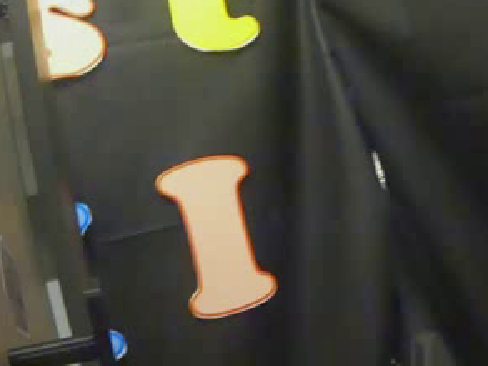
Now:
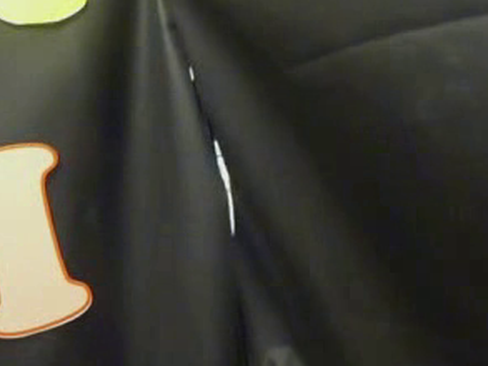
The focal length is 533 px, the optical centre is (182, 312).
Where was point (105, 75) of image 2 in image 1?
[278, 97]
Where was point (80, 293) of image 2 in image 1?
[267, 282]
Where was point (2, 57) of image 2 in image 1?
[191, 78]
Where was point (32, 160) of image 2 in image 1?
[227, 170]
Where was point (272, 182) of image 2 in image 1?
[428, 198]
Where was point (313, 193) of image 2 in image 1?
[465, 205]
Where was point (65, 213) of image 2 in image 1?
[255, 215]
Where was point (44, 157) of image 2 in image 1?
[236, 168]
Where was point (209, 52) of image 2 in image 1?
[369, 82]
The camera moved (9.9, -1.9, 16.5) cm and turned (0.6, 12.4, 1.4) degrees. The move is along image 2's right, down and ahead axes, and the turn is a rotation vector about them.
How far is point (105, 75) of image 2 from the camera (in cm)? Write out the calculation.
Match in image 1: (278, 97)
Lens distortion: too large to triangulate
Depth ~ 80.3 cm
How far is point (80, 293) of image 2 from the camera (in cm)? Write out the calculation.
Match in image 1: (267, 282)
Lens distortion: small
Without the rotation = (267, 282) rotated by (-0.6, -12.4, -1.4) degrees = (150, 287)
Parallax in x = 150 - 80 = 70 px
Pixels from centre = 150 - 182 = -32 px
Depth = (focal length * move right - pixels from centre * move ahead) / parallax = (533 * 9.9 - (-32) * 16.5) / 70 = (5276.7 - (-528)) / 70 = 5804.7 / 70 = 82.9 cm
